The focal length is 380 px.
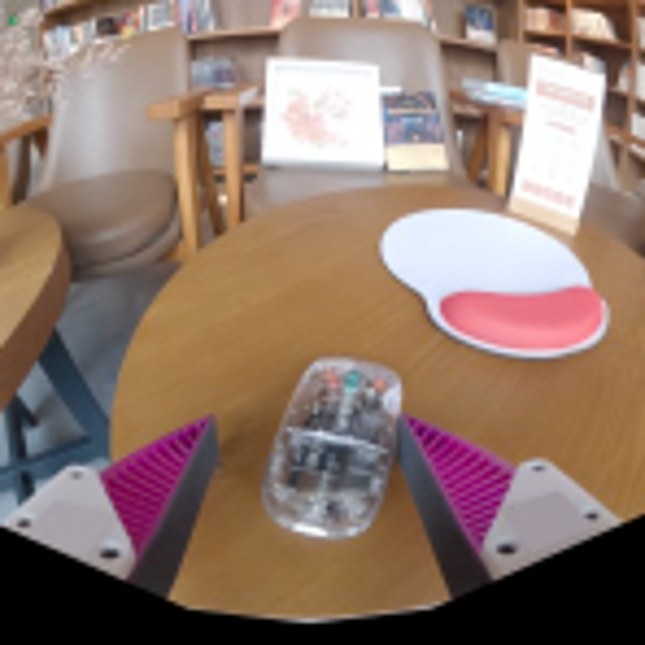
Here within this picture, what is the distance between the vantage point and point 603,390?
0.754ft

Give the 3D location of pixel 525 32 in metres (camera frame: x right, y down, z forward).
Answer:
(2.095, -2.793, 2.537)

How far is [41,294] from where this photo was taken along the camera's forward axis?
11.98 inches

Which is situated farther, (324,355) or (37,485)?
(37,485)

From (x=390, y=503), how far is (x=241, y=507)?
76mm

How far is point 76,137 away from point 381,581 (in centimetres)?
120.1

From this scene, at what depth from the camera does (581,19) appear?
1620 millimetres

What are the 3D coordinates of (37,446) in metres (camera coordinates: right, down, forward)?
(-0.692, 0.334, 0.700)

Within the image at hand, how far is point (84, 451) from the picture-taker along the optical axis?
601mm

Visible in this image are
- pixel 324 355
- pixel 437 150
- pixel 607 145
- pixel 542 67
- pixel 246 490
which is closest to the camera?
pixel 246 490

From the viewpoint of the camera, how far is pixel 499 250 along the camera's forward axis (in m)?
0.379

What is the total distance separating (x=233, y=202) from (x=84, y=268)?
0.353 m

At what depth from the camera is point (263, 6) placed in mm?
1488

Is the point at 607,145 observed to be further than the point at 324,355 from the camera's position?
Yes

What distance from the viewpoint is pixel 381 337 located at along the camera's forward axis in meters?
0.280

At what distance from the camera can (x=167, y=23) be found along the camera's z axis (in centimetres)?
134.3

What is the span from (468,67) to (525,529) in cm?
243.2

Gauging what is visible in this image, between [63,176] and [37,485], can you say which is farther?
[63,176]

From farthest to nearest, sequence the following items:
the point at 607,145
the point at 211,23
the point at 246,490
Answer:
the point at 211,23 → the point at 607,145 → the point at 246,490

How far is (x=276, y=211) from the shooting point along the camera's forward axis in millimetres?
443

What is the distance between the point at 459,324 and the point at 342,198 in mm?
268

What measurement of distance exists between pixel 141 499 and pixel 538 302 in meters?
0.305

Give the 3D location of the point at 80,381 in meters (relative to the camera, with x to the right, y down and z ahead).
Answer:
(-0.392, 0.108, 0.529)
